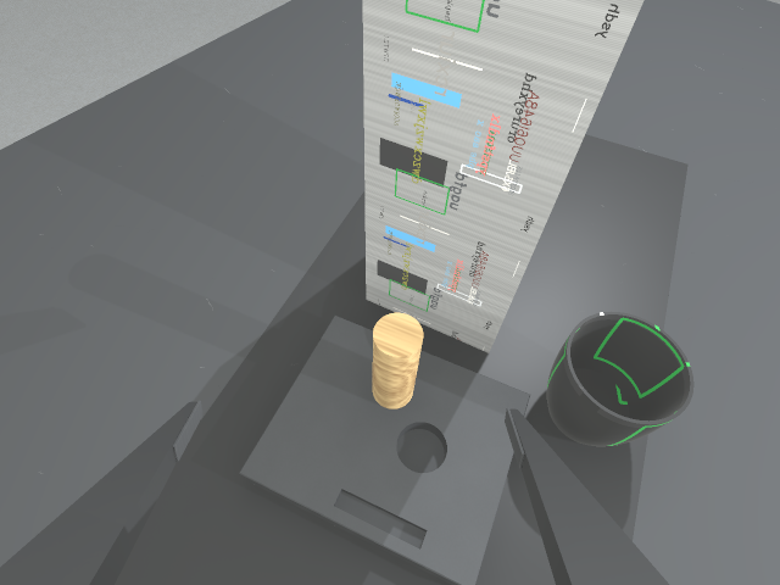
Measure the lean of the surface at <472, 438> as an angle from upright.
90 degrees
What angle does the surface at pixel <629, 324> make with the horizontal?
89 degrees
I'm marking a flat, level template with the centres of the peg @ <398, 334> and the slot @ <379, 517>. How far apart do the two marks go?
62 millimeters
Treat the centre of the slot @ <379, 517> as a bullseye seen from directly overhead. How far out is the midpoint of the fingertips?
25 millimeters
